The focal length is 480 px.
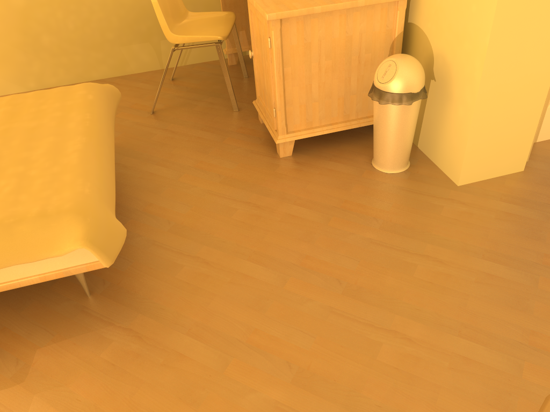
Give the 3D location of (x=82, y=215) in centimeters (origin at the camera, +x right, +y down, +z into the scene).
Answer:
(-59, 3, 147)

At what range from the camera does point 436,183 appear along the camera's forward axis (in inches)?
85.5

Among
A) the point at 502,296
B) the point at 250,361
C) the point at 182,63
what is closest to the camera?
the point at 250,361

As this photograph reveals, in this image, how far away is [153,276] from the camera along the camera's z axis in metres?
1.82

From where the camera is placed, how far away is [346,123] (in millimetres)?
2412

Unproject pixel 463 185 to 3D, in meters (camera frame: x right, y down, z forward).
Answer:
(0.85, -0.09, 2.14)

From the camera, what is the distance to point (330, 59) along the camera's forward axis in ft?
7.24

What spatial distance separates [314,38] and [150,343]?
1447 mm

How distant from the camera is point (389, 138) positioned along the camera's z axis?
2145 mm

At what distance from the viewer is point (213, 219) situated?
2.07m

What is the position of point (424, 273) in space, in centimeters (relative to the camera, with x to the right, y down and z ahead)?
(55, 25, 174)

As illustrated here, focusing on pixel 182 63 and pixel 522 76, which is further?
pixel 182 63

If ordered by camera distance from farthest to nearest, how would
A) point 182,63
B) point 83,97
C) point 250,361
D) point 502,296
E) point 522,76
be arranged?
point 182,63 → point 83,97 → point 522,76 → point 502,296 → point 250,361

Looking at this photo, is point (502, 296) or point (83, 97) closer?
point (502, 296)

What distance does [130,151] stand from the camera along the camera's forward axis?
2.58 meters

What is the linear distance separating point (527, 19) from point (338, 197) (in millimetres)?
986

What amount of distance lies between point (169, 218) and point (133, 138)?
2.66 feet

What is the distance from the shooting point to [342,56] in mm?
2214

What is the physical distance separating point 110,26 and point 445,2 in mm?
2241

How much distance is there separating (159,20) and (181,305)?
1686mm

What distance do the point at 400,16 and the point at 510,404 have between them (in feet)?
5.38

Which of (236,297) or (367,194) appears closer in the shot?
(236,297)

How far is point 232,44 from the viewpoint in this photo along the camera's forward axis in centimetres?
334
